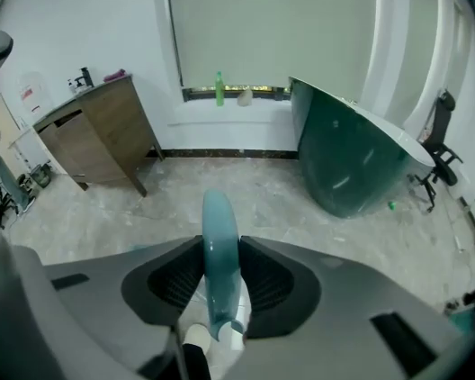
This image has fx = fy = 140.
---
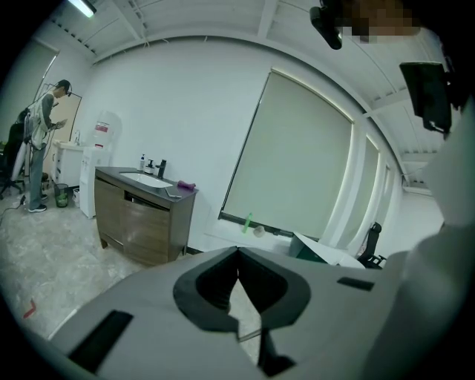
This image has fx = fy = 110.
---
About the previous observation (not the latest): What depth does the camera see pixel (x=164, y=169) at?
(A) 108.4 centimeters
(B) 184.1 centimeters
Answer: (A)
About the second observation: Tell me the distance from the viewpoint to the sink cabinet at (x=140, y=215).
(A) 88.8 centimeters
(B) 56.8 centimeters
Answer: (B)
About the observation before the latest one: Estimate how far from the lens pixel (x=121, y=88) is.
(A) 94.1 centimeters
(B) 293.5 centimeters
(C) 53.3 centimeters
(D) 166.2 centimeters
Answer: (C)
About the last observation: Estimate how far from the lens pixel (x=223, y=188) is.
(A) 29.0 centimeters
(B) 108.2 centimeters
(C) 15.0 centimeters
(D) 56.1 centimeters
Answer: (B)
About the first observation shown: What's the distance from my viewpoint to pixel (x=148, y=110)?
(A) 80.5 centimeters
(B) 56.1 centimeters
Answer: (A)
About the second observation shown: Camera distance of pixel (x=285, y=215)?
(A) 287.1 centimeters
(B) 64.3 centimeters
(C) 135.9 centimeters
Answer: (C)
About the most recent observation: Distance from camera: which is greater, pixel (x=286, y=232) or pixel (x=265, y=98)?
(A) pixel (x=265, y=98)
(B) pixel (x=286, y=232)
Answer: (B)
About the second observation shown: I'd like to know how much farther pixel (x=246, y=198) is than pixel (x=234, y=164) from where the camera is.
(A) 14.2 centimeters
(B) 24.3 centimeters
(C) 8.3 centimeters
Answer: (B)
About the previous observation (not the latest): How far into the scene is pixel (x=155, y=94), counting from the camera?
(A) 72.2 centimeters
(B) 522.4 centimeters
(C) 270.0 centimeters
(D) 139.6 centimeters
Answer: (A)
